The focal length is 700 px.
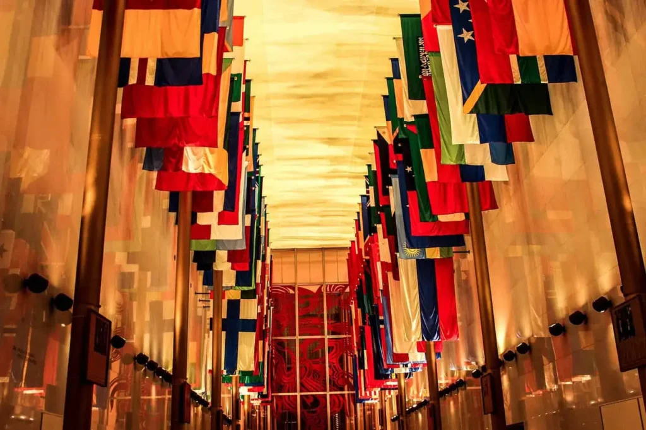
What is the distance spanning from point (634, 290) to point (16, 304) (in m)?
7.66

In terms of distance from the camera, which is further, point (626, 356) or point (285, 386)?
point (285, 386)

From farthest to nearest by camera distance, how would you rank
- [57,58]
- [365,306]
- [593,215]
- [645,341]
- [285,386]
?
[285,386] → [365,306] → [593,215] → [57,58] → [645,341]

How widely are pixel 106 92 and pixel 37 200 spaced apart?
89.3 inches

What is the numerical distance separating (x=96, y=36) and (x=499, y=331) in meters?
13.5

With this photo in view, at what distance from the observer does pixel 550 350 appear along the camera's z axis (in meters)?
15.6

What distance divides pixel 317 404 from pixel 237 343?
24034 millimetres

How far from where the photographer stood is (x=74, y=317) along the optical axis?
7.72 metres

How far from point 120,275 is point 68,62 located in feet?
16.5

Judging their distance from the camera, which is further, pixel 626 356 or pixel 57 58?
pixel 57 58

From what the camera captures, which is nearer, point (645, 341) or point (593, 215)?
point (645, 341)

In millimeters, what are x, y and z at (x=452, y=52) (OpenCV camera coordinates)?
(2337, -2954, 12648)

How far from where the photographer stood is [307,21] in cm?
2203

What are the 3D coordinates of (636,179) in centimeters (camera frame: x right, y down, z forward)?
(497, -56, 1105)

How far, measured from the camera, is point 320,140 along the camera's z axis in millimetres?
30703

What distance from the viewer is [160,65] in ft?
36.5

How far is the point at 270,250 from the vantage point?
49.8 meters

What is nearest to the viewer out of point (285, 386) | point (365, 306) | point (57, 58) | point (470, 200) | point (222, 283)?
point (57, 58)

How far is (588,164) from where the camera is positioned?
13391 millimetres

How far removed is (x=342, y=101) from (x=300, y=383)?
86.6 feet

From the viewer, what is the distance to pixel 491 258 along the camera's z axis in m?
20.5

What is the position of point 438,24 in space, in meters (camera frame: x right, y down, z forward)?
(2.13, -3.50, 12.86)

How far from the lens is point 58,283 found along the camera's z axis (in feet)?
35.2
